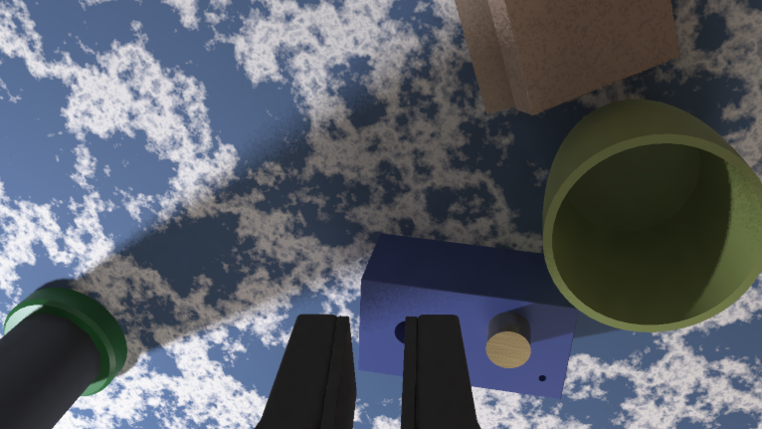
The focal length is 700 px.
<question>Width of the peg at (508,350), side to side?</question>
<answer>2.5 centimeters.</answer>
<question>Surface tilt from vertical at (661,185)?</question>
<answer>90 deg.</answer>
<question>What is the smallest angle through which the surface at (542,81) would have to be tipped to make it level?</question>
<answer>25 deg.</answer>
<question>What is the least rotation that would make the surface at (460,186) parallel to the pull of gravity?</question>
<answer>90 deg.</answer>
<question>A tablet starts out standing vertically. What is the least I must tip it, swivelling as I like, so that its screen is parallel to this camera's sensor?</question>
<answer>63 deg.</answer>
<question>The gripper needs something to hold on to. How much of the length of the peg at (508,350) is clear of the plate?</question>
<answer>2.0 centimeters.</answer>
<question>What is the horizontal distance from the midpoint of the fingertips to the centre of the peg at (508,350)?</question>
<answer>16.8 centimeters.</answer>
